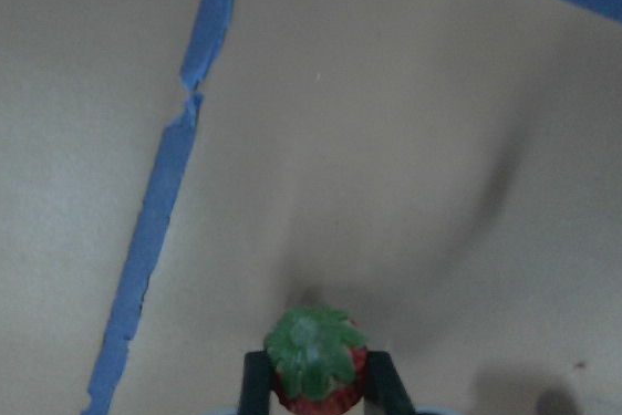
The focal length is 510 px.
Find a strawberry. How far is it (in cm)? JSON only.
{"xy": [314, 346], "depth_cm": 13.9}
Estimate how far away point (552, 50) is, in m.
0.153
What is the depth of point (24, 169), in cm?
15.8
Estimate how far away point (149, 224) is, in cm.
16.2
